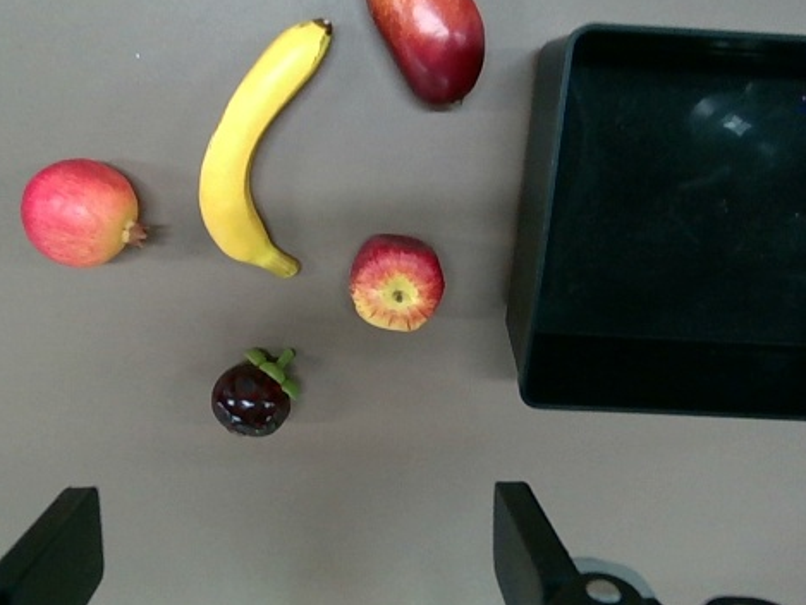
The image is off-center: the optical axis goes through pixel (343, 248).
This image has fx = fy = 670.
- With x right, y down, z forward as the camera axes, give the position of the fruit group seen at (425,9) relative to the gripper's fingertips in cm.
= (6.2, -21.5, 26.1)
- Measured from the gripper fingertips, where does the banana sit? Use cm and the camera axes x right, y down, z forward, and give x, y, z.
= (-2.6, -19.1, 29.1)
